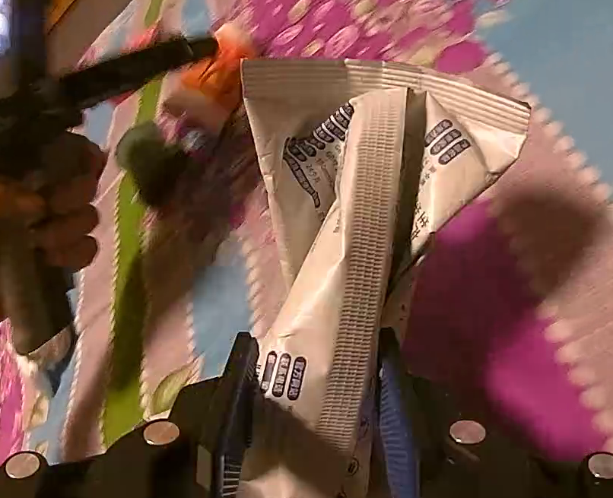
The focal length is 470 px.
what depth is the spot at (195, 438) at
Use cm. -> That's 7.7 centimeters.
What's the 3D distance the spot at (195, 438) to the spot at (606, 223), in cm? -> Around 15.1 centimeters.
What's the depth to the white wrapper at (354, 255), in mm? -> About 107 millimeters from the camera.
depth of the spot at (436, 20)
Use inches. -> About 9.4 inches.
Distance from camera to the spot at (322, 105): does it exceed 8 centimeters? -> Yes.
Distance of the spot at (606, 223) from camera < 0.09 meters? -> No.
